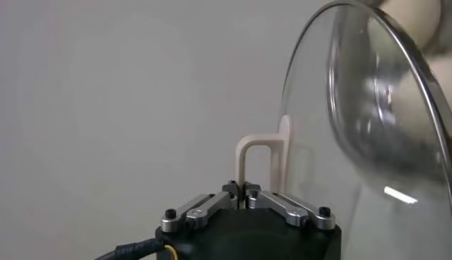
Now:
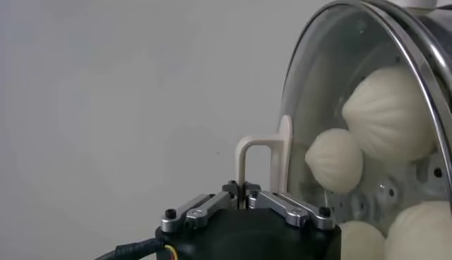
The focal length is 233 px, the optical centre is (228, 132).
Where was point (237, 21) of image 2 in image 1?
out of view
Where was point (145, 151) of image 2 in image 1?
[175, 71]
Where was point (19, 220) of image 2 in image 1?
[45, 138]
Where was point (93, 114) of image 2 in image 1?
[125, 28]
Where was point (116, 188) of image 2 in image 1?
[143, 110]
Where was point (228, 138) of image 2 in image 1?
[261, 60]
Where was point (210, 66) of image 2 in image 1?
out of view
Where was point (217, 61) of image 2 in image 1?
out of view
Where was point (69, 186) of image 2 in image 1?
[95, 104]
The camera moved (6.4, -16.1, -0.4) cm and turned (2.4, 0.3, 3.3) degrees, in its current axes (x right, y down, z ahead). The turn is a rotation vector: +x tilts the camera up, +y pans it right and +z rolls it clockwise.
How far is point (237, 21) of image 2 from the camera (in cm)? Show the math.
Match in image 1: out of view, so can't triangulate
Estimated depth ≈ 49.3 cm
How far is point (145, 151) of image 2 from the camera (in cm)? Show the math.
Match in image 1: (175, 71)
Lens distortion: small
With the camera's turn undone = (175, 71) rotated by (-2.4, -0.3, -3.3) degrees = (171, 84)
Disparity in y = 84 - 151 = -67 px
Pixels from centre = 84 - 132 = -48 px
Depth = (focal length * move down - pixels from centre * move ahead) / disparity = (233 * (-16.1) - (-48) * (-0.4)) / (-67) = (-3751.3 - 19.2) / (-67) = -3770.5 / (-67) = 56.3 cm
